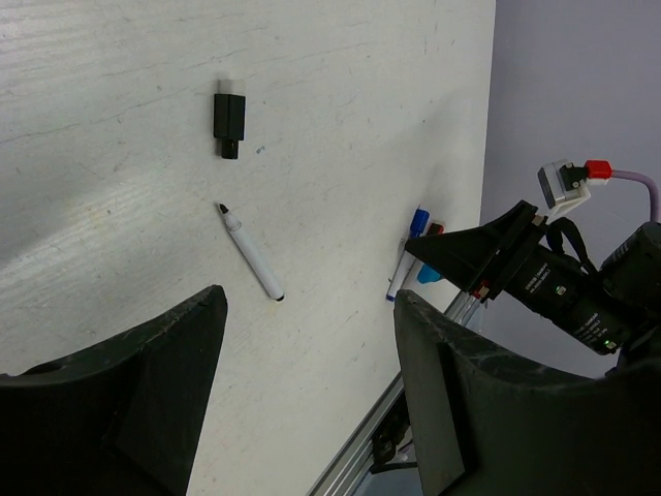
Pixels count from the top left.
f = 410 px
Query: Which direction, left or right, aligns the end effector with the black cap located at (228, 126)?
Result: It's left for the black cap located at (228, 126).
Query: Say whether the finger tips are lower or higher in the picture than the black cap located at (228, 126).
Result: In the picture, the finger tips appear lower than the black cap located at (228, 126).
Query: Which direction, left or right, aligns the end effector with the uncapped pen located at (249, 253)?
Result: It's left for the uncapped pen located at (249, 253).
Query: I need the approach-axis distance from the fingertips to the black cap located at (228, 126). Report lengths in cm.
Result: 10.2 centimeters ahead.
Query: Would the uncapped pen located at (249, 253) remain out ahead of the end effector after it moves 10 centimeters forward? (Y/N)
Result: N
